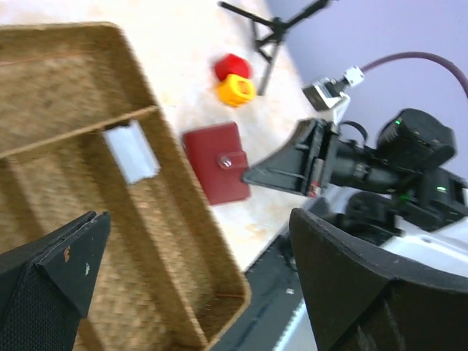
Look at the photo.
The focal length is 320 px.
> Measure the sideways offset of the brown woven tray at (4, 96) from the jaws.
0.186 metres left
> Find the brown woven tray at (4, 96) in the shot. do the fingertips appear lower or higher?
lower
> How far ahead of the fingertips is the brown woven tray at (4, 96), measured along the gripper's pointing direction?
0.173 metres
